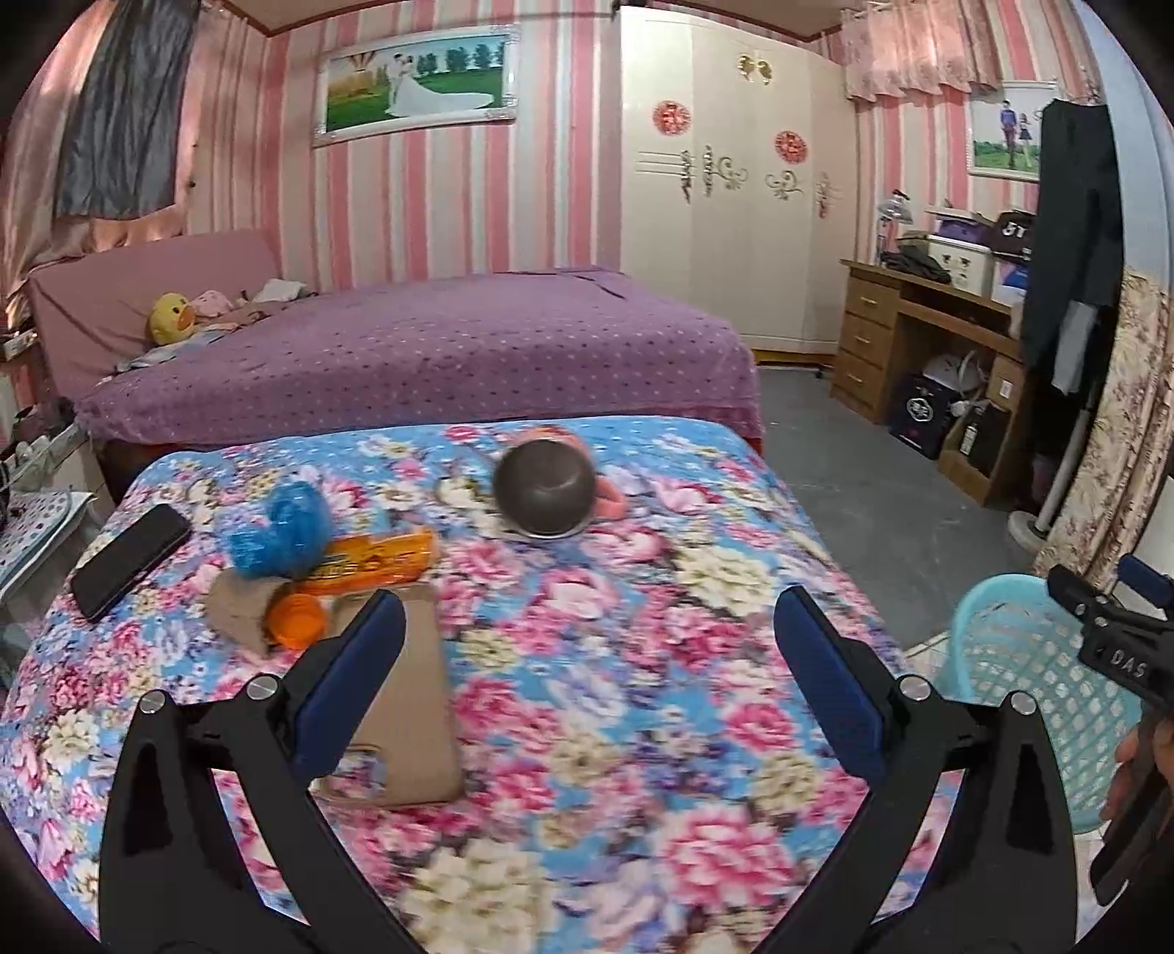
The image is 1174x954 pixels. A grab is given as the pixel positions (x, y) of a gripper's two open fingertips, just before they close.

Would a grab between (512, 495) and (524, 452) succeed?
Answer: Yes

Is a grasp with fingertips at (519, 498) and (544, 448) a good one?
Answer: Yes

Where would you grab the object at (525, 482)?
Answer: [[482, 478], [605, 478]]

